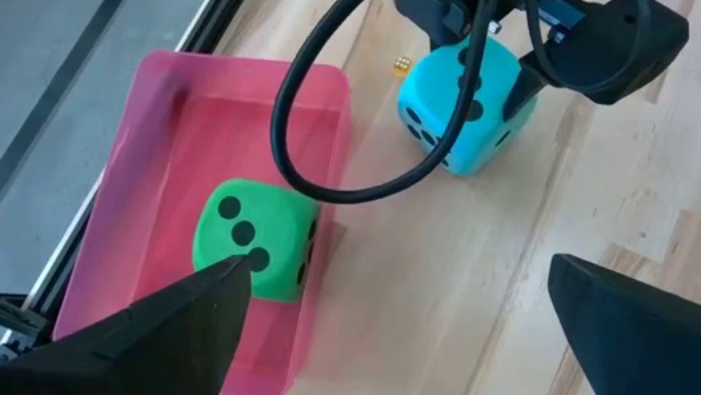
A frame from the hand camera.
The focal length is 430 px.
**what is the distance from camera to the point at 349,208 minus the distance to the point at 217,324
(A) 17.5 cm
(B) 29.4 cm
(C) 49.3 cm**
(B)

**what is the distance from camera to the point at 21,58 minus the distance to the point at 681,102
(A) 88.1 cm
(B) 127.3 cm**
(B)

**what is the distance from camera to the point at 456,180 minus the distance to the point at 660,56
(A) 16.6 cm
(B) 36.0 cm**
(A)

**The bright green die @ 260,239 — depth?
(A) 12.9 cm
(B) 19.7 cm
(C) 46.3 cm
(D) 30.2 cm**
(D)

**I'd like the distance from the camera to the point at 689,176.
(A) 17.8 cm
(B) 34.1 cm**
(B)

